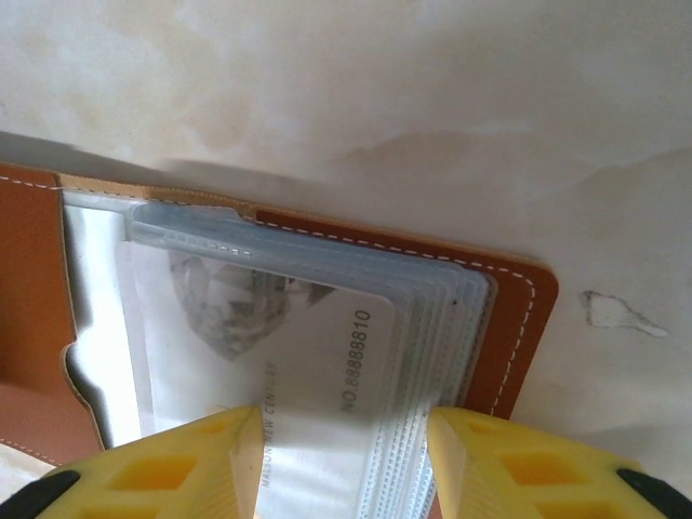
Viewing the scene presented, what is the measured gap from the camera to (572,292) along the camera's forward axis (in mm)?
78

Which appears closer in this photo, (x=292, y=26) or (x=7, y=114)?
(x=292, y=26)

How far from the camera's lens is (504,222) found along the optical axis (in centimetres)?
7.6

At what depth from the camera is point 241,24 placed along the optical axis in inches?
2.86

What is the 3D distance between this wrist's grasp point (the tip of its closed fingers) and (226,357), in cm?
3.1

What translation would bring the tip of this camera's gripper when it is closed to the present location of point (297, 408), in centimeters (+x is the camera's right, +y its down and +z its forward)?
(-1.2, -0.2, 0.5)

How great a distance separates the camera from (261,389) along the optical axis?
98 mm

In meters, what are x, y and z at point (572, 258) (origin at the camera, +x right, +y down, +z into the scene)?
(0.041, -0.001, 0.076)

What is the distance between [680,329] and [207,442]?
0.285 ft

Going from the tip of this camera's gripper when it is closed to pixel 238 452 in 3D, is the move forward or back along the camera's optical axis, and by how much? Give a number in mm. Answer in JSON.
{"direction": "back", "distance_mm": 19}

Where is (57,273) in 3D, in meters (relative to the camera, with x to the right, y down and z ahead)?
(-0.070, 0.002, 0.102)

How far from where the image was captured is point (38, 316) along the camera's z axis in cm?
11.0

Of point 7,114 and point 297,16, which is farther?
point 7,114

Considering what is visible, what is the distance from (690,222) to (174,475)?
95mm

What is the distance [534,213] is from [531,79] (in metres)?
0.022

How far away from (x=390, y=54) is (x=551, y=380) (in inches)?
2.77

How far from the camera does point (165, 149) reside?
0.086m

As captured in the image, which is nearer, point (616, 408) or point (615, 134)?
point (615, 134)

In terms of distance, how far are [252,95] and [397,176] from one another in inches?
1.19

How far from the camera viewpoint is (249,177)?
8.4cm

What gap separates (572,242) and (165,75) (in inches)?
3.18

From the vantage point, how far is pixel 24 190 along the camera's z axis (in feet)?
0.307

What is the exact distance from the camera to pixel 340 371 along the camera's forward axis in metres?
0.091

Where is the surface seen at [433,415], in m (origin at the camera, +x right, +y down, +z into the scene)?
(0.018, 0.032, 0.089)

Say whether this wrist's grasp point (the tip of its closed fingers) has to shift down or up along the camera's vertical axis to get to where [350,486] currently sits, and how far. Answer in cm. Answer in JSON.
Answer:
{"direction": "down", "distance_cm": 2.0}
